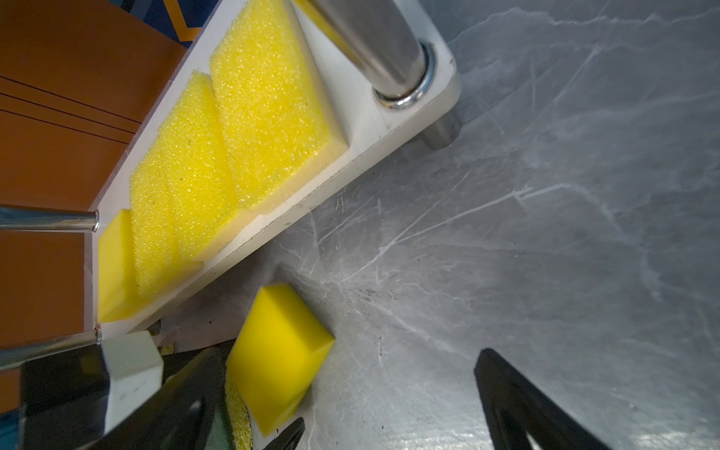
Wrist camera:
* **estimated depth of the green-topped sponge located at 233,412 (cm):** 24
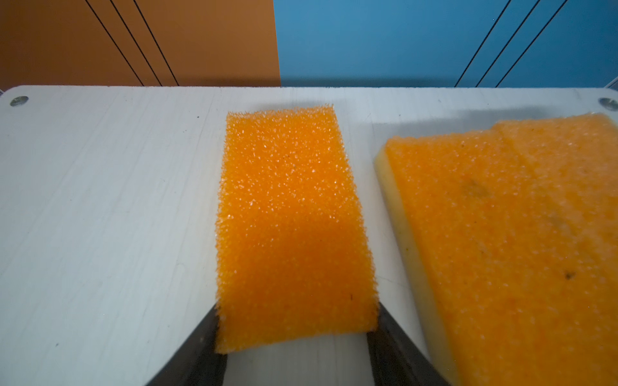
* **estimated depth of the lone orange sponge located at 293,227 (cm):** 10
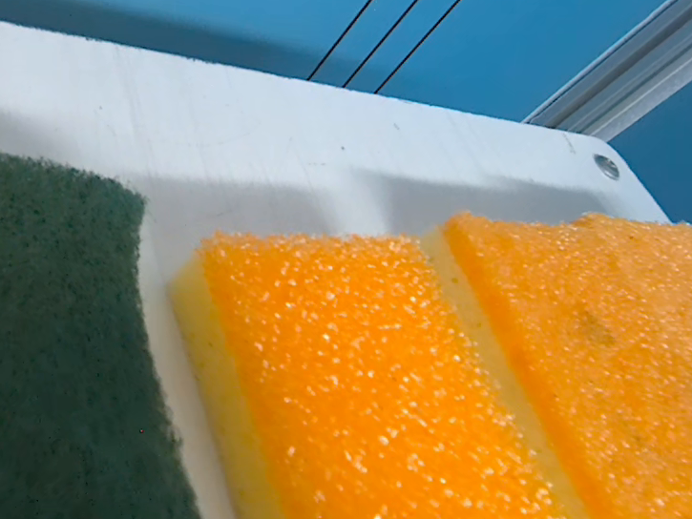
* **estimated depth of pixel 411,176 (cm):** 26
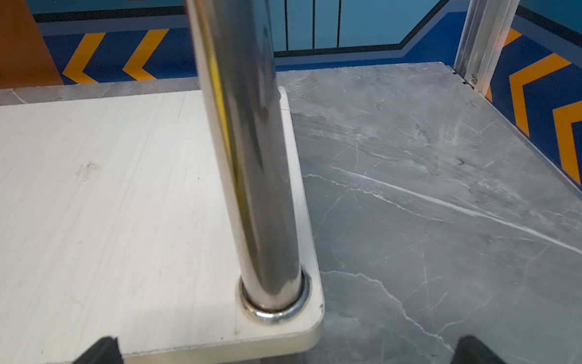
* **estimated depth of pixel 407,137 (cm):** 33
